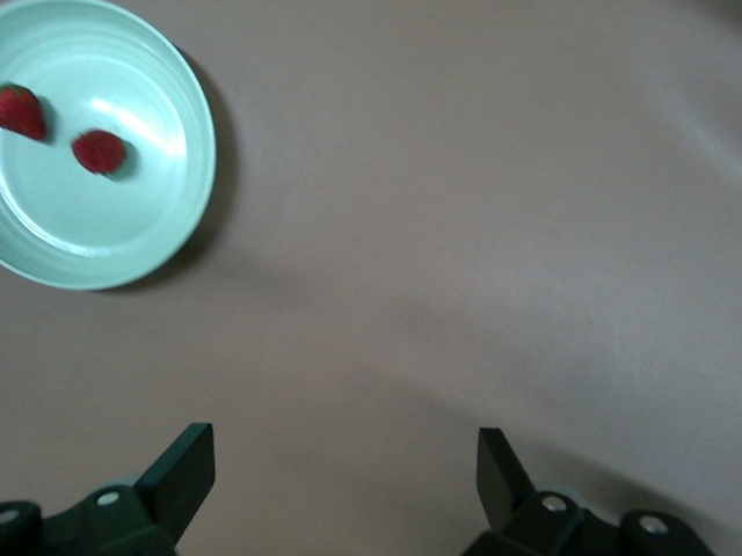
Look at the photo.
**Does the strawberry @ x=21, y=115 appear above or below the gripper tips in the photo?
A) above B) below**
A)

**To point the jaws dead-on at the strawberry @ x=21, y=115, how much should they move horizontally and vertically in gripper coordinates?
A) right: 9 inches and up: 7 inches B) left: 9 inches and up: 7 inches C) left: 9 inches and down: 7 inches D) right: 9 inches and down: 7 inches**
B)

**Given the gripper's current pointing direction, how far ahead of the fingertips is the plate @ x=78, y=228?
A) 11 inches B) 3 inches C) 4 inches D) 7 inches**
D)

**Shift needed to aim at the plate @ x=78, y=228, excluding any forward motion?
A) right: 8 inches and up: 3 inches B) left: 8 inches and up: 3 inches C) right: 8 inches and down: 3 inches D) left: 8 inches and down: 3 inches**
B)

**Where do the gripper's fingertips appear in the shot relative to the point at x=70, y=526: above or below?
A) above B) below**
A)

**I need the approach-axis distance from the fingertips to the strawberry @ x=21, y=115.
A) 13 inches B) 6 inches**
B)

